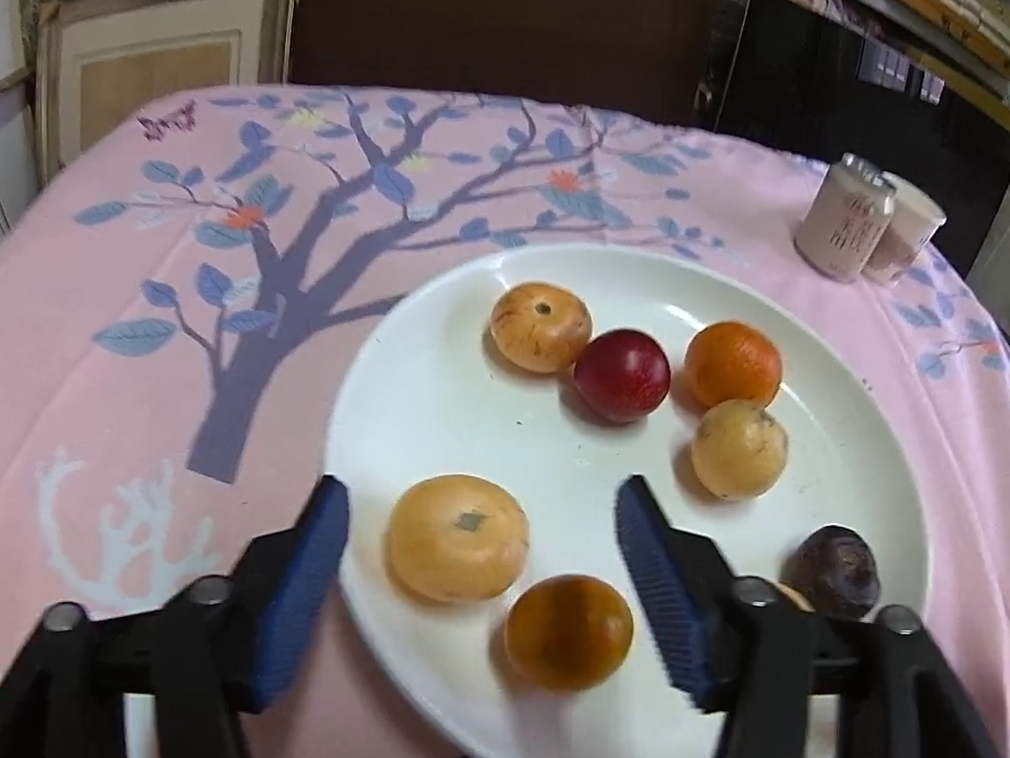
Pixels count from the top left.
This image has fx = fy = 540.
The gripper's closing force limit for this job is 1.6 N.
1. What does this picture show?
A gripper reaches over a round white dish of assorted fruit on a table with a patterned cloth, with a can and a cup near the far edge.
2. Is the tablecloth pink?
Yes, it is.
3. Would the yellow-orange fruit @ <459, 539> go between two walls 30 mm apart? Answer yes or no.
No
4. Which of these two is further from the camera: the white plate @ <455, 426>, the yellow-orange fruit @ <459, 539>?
The more distant is the white plate.
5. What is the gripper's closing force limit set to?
1.6 N
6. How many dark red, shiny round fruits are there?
Just one
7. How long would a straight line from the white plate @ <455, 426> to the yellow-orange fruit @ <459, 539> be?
Best guess: 70 mm.
